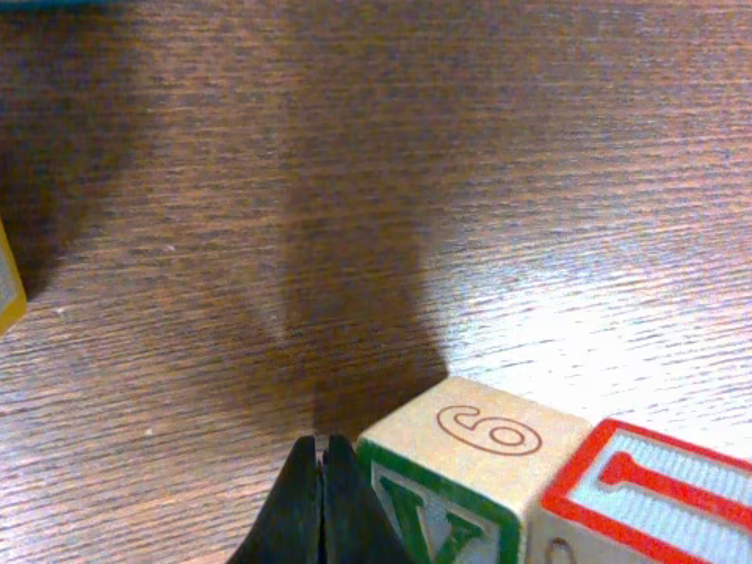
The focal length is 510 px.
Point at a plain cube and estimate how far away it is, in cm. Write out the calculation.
Location: (464, 453)
Edge pixels: (375, 426), (531, 506)
Size in the image = sqrt((531 - 375)**2 + (506 - 426)**2) = 175 px
Actual size ~ 2.7 cm
Depth = focal length * actual size / size in the image = 510 * 2.7 / 175 = 7.9 cm
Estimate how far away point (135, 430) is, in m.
0.093
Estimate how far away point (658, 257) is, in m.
0.114
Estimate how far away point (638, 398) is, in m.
0.123
